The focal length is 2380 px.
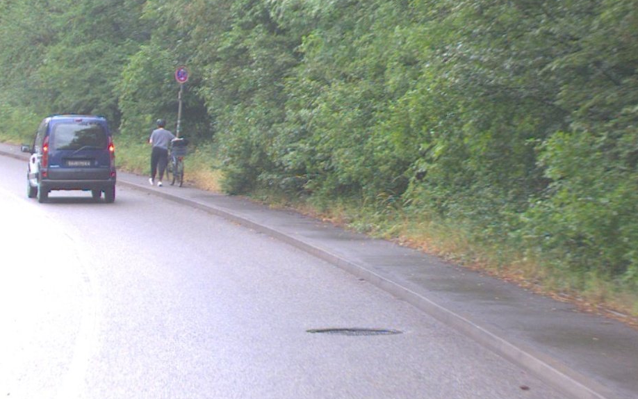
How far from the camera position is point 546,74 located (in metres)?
26.1

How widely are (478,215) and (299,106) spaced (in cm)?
1218

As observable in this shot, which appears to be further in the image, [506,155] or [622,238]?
[506,155]

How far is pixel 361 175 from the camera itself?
1626 inches

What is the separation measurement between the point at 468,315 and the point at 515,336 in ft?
7.31

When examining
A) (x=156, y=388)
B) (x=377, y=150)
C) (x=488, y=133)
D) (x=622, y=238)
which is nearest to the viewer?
(x=156, y=388)

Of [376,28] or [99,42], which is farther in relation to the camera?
[99,42]

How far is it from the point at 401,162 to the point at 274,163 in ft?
37.7

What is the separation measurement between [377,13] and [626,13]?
11587mm

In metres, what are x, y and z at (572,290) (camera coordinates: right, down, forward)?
(2.51, 0.90, 23.59)

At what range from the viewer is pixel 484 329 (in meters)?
20.0

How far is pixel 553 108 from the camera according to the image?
27.3 metres

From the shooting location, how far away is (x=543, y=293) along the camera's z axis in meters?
23.9

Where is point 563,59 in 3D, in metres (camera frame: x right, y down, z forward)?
(2.71, -1.54, 26.29)

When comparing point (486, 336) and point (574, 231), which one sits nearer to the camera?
point (486, 336)

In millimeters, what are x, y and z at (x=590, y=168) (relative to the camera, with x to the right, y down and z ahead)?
(2642, -299, 23149)

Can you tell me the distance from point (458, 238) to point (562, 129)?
3.62 m

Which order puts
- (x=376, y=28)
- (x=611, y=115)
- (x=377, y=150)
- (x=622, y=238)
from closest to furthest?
(x=622, y=238)
(x=611, y=115)
(x=377, y=150)
(x=376, y=28)

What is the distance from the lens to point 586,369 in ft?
52.6

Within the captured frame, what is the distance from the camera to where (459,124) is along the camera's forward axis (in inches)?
1134

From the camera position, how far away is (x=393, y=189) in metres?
36.5

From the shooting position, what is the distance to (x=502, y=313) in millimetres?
21126

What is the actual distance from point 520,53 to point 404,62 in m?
6.72
